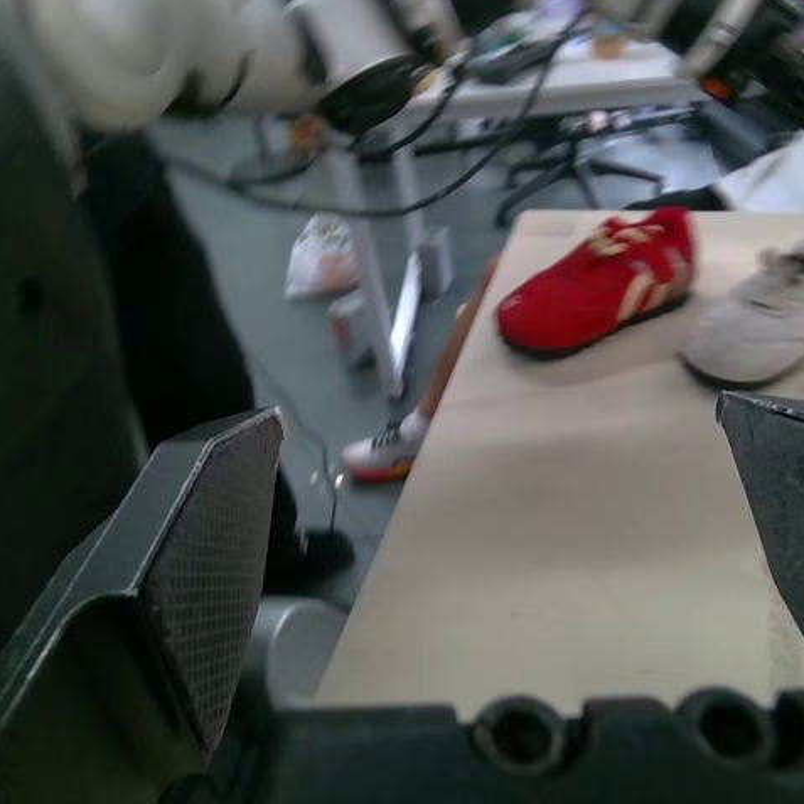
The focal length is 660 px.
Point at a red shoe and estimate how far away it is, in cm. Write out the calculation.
Position in the image: (631, 273)
Edges: (499, 327), (693, 241)
Span in the image = sqrt((693 - 499)^2 + (327 - 241)^2) = 212 px
Physical span ≈ 15.2 cm
Distance from the camera = focal length * physical span / span in the image = 660 * 15.2 / 212 = 47.3 cm
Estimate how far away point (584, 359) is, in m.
0.46
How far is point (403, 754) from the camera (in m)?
0.05
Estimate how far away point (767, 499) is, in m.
0.09
